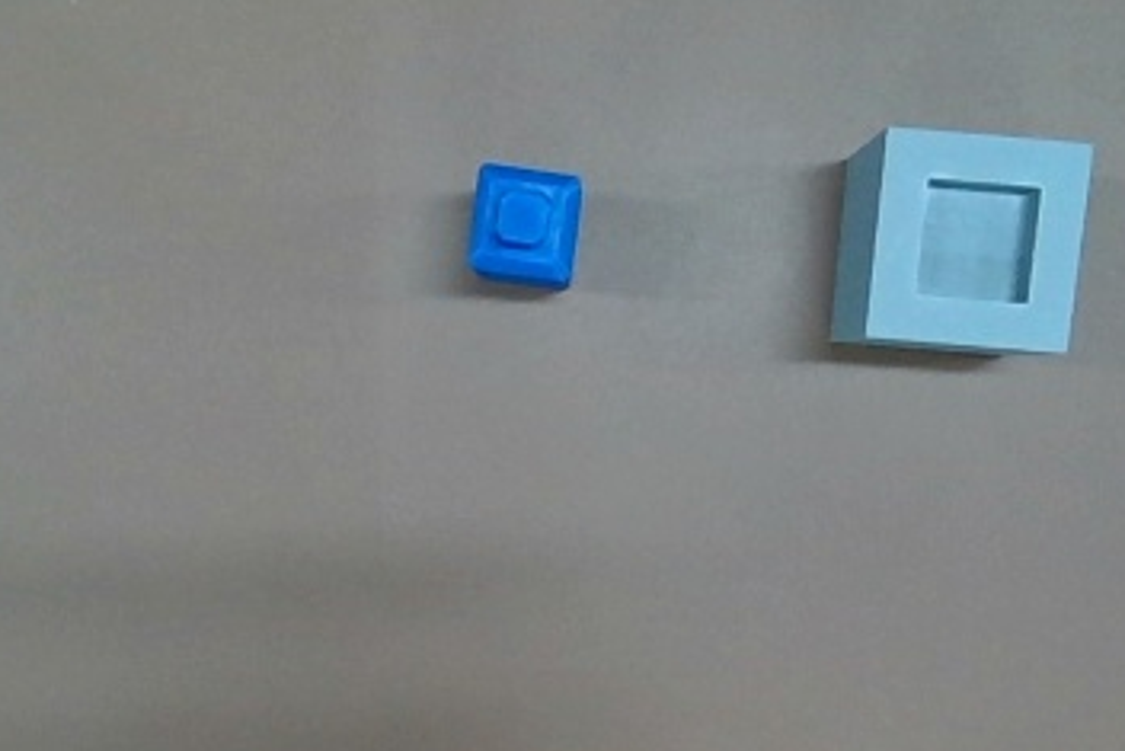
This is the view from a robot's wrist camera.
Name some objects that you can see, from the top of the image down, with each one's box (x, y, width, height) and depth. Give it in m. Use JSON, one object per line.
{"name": "light blue square block", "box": [831, 128, 262, 227], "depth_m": 0.545}
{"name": "small blue cube", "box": [470, 163, 112, 128], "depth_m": 0.539}

